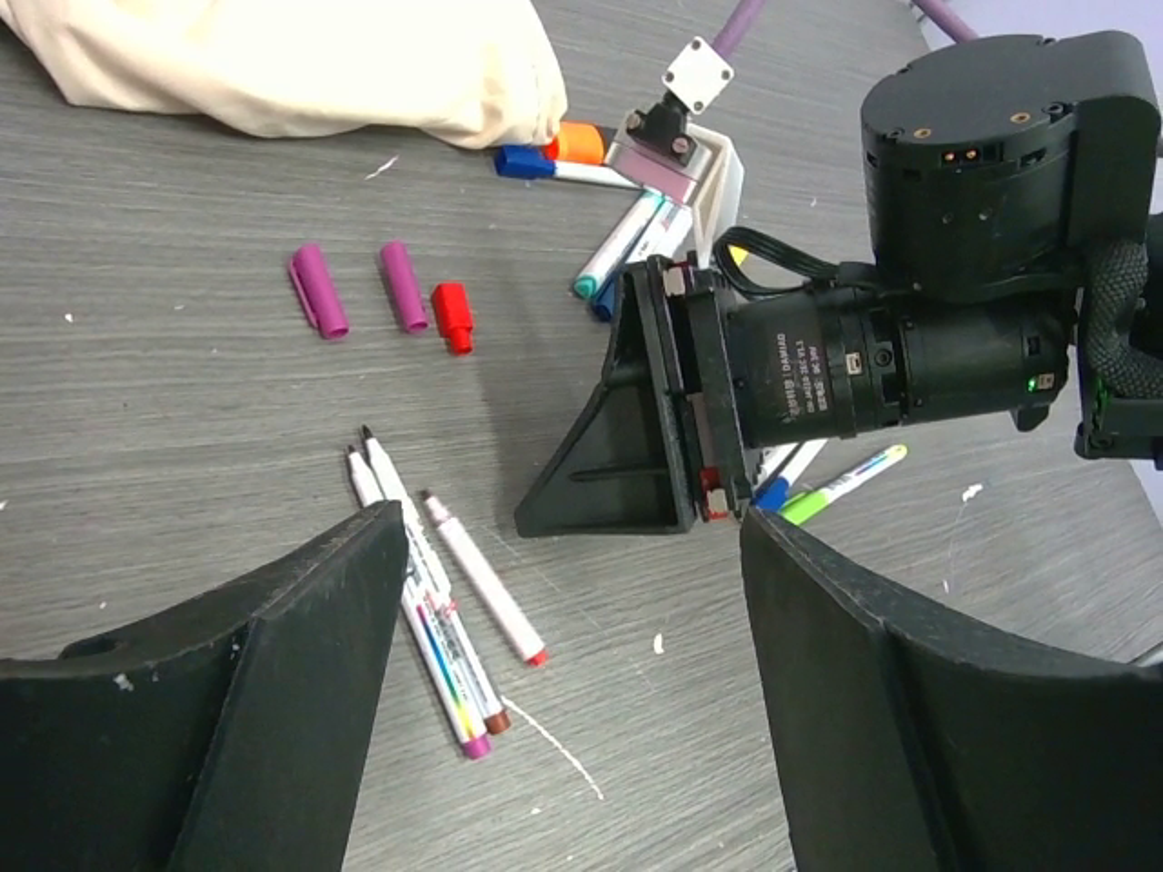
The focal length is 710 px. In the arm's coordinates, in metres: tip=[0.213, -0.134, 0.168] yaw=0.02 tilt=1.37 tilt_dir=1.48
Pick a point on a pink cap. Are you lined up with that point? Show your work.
Pink cap: pixel (309, 264)
Spot straight below the gripper: (373, 640)
Error right in the picture ≈ -0.053 m
Error up in the picture ≈ 0.150 m
Picture right, in the arm's axes = (cos(yaw), sin(yaw)) = (cos(0.02), sin(0.02)) = (1.000, 0.020)
Picture up, in the arm's axes = (-sin(yaw), cos(yaw)) = (-0.020, 1.000)
Move = error right × picture right + error up × picture up = -0.053 × (1.000, 0.020) + 0.150 × (-0.020, 1.000) = (-0.056, 0.149) m
New position = tip + move = (0.213, -0.134) + (-0.056, 0.149) = (0.157, 0.015) m
Distance to move = √((-0.056)² + 0.149²) = 0.159 m
Lined up (within 0.02 m)? 0.159 ≥ 0.02, so no
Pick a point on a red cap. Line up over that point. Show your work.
Red cap: pixel (449, 300)
Spot straight below the gripper: (373, 640)
Error right in the picture ≈ 0.009 m
Error up in the picture ≈ 0.153 m
Picture right, in the arm's axes = (cos(yaw), sin(yaw)) = (cos(0.02), sin(0.02)) = (1.000, 0.020)
Picture up, in the arm's axes = (-sin(yaw), cos(yaw)) = (-0.020, 1.000)
Move = error right × picture right + error up × picture up = 0.009 × (1.000, 0.020) + 0.153 × (-0.020, 1.000) = (0.006, 0.153) m
New position = tip + move = (0.213, -0.134) + (0.006, 0.153) = (0.219, 0.019) m
Distance to move = √(0.006² + 0.153²) = 0.153 m
Lined up before the move (within 0.02 m)? 0.153 ≥ 0.02, so no
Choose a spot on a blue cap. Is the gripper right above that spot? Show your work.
Blue cap: pixel (518, 162)
Spot straight below the gripper: (373, 640)
Error right in the picture ≈ 0.038 m
Error up in the picture ≈ 0.255 m
Picture right, in the arm's axes = (cos(yaw), sin(yaw)) = (cos(0.02), sin(0.02)) = (1.000, 0.020)
Picture up, in the arm's axes = (-sin(yaw), cos(yaw)) = (-0.020, 1.000)
Move = error right × picture right + error up × picture up = 0.038 × (1.000, 0.020) + 0.255 × (-0.020, 1.000) = (0.033, 0.256) m
New position = tip + move = (0.213, -0.134) + (0.033, 0.256) = (0.246, 0.122) m
Distance to move = √(0.033² + 0.256²) = 0.258 m
Lined up (within 0.02 m)? 0.258 ≥ 0.02, so no
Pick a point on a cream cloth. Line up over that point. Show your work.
Cream cloth: pixel (466, 71)
Spot straight below the gripper: (373, 640)
Error right in the picture ≈ -0.006 m, ignoring height (the point only appears right of the landing spot because of the viewpoint)
Error up in the picture ≈ 0.267 m
Picture right, in the arm's axes = (cos(yaw), sin(yaw)) = (cos(0.02), sin(0.02)) = (1.000, 0.020)
Picture up, in the arm's axes = (-sin(yaw), cos(yaw)) = (-0.020, 1.000)
Move = error right × picture right + error up × picture up = -0.006 × (1.000, 0.020) + 0.267 × (-0.020, 1.000) = (-0.011, 0.267) m
New position = tip + move = (0.213, -0.134) + (-0.011, 0.267) = (0.202, 0.133) m
Distance to move = √((-0.011)² + 0.267²) = 0.267 m
Lined up before the move (within 0.02 m)? 0.267 ≥ 0.02, so no
